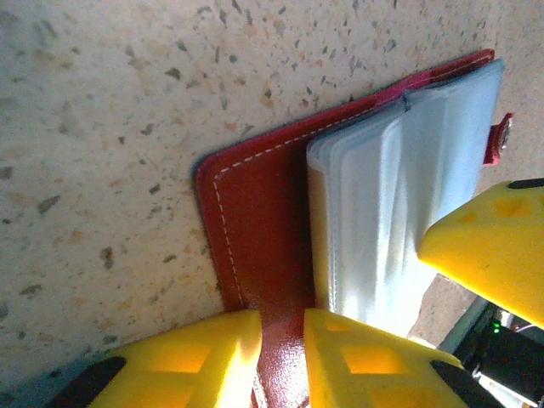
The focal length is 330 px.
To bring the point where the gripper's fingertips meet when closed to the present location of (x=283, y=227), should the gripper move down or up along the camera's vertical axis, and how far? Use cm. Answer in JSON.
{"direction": "up", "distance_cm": 2.8}

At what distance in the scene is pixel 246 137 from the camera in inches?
2.94

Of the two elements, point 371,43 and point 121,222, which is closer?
point 121,222

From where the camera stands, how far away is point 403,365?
0.203 feet

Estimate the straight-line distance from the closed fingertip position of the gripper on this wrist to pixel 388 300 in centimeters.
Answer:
5.2

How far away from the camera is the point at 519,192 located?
4.52 inches

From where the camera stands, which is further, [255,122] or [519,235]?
[519,235]

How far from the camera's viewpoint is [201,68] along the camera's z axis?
62 mm

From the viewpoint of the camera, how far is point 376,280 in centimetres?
10.8

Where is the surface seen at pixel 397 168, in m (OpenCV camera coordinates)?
(0.037, -0.010, 0.098)

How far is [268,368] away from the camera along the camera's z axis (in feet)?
0.333

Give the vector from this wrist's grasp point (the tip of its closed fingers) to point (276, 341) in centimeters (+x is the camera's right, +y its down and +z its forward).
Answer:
(0.0, 0.7, 0.7)

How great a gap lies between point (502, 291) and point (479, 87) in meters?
0.077

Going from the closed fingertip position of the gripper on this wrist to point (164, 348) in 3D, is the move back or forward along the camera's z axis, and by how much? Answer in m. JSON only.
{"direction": "back", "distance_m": 0.025}

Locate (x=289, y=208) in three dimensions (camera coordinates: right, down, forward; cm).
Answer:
(0.4, 0.1, 8.5)

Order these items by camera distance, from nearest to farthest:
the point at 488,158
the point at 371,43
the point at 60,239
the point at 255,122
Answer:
the point at 60,239, the point at 255,122, the point at 371,43, the point at 488,158

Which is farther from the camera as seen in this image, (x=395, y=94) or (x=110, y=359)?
(x=395, y=94)

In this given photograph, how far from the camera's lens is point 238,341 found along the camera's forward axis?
0.238 ft

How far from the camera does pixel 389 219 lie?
10.3 cm

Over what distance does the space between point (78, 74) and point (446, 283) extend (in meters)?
0.251

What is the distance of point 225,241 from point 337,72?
54 millimetres

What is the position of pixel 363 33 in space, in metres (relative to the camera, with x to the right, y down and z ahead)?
(0.026, -0.047, 0.092)

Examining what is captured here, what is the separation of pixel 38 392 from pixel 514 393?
1.455 feet

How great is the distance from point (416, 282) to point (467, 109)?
0.238 ft

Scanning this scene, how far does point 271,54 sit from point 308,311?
6.3 centimetres

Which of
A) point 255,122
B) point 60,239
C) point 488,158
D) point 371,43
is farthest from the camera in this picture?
point 488,158

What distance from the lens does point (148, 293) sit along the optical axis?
0.225ft
